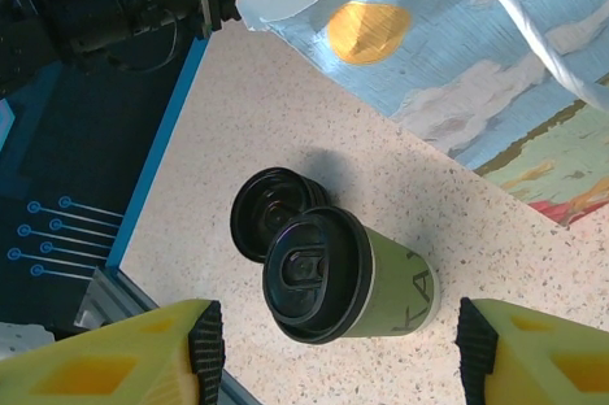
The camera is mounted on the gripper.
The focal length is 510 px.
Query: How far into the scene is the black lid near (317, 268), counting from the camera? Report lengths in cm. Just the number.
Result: 31.9
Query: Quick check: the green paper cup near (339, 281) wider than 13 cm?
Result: Nope
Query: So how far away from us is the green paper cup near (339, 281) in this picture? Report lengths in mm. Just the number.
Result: 303
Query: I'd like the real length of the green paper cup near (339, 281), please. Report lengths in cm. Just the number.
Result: 12.1
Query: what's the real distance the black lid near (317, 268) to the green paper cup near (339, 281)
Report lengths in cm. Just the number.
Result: 2.2
